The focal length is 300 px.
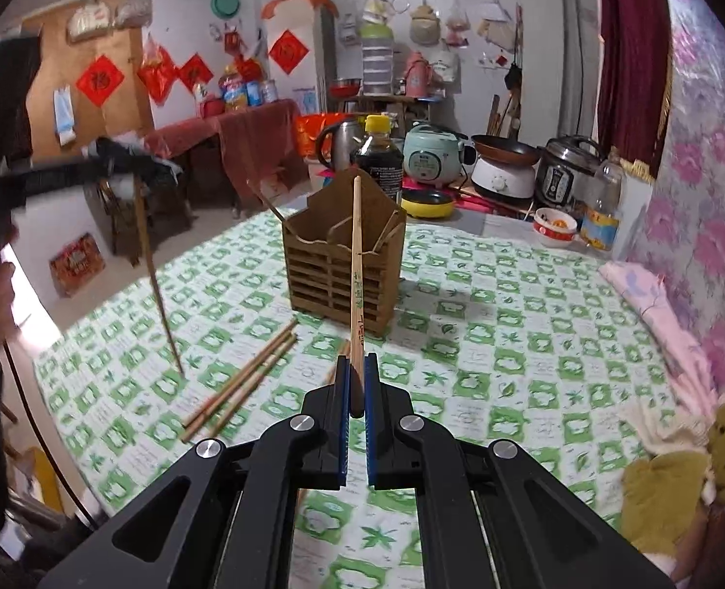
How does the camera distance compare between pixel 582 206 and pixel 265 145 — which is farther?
pixel 265 145

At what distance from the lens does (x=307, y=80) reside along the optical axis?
202.6 centimetres

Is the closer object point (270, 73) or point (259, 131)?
point (259, 131)

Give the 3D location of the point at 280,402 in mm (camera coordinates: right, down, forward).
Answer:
(-88, 117, 302)

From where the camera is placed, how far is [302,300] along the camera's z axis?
0.421 meters

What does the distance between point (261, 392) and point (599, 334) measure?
1.655 feet

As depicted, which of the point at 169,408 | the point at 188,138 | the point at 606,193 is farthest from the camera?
the point at 188,138

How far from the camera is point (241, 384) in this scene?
31.6 cm

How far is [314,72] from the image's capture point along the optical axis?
1.969 meters

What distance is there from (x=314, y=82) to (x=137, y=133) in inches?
60.33

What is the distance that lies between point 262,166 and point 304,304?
183.4 centimetres

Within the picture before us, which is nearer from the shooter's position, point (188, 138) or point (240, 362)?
point (240, 362)

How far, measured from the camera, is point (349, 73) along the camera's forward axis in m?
2.148

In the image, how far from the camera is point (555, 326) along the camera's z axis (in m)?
0.394

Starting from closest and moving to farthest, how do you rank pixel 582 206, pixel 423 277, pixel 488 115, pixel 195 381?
pixel 195 381, pixel 423 277, pixel 582 206, pixel 488 115

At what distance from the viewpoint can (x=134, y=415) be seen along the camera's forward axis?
25.4 centimetres

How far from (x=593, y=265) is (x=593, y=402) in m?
0.432

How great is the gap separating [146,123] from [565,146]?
2.745m

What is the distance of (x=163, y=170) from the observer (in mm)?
1457

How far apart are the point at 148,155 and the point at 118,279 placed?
6.347 feet

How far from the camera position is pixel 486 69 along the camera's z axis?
1.706 metres

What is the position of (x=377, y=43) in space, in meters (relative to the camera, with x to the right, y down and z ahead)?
(0.119, -1.819, 1.615)

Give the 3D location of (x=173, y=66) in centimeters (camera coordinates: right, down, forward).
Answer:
(-160.2, -192.8, 159.8)
